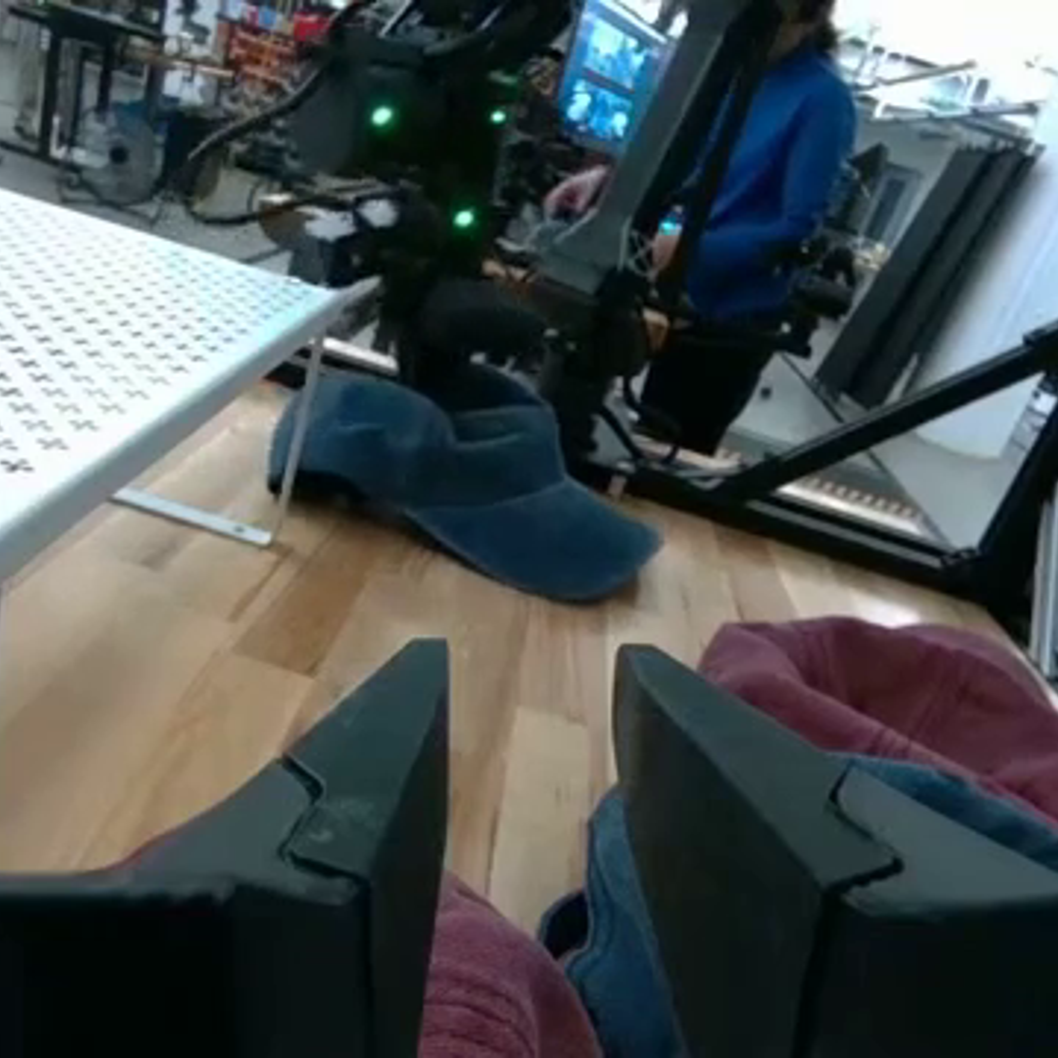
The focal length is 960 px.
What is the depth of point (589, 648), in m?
0.51
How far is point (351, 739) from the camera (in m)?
0.08
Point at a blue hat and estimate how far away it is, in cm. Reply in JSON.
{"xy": [451, 456], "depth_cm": 56.6}
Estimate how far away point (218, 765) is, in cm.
34.5
